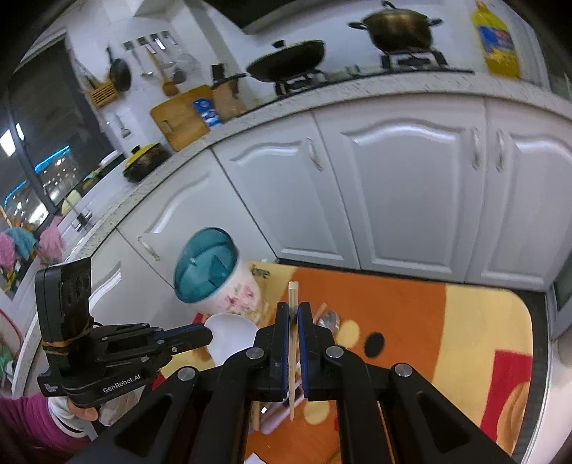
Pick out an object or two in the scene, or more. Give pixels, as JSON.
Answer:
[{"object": "single chopstick", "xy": [293, 296]}]

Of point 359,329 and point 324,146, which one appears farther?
point 324,146

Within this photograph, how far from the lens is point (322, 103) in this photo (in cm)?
43.4

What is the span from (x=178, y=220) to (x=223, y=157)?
29.5cm

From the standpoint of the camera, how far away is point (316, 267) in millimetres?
1054

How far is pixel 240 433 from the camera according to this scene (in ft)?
0.148

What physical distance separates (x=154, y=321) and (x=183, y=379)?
75.5 centimetres

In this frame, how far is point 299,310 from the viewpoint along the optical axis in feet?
0.361

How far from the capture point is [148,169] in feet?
2.698

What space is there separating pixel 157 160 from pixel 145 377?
104.3 cm

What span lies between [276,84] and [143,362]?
0.979 m

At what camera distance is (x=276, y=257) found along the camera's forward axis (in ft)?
3.817

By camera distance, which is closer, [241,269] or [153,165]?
[241,269]

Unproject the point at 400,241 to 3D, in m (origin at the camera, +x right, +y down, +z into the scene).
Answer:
(0.382, -0.042, 0.677)

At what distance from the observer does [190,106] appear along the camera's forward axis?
0.865 meters

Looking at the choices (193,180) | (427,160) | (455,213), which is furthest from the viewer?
(193,180)

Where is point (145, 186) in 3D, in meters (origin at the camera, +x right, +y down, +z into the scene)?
(-0.441, -0.207, 0.557)

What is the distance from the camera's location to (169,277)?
0.689m
